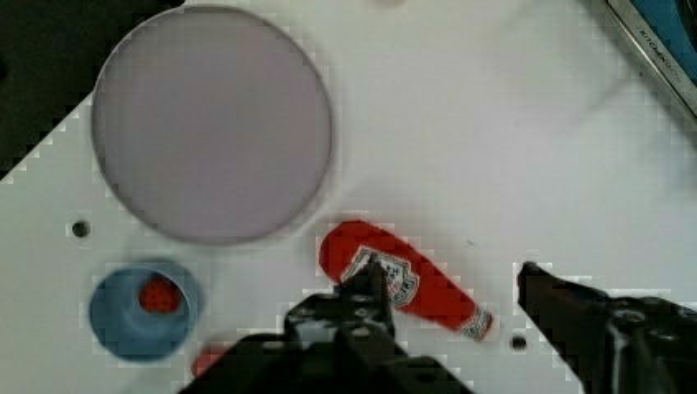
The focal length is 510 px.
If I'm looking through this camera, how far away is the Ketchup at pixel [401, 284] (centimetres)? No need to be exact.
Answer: about 51 centimetres
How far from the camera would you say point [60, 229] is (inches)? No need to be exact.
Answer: about 21 inches
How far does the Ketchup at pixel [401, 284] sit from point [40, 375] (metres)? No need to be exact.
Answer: about 0.39 metres
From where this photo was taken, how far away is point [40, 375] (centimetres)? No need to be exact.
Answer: about 53 centimetres
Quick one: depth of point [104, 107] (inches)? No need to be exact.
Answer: about 20 inches
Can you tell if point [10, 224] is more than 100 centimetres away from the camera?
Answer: no
